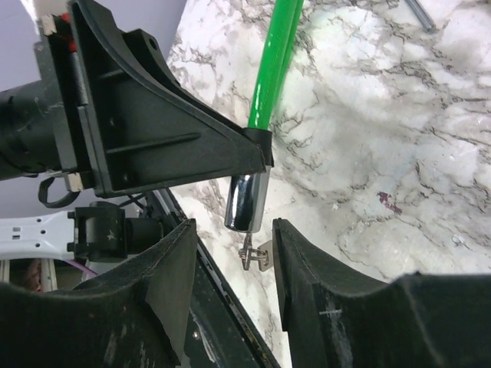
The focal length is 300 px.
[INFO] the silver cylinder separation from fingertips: 2 centimetres
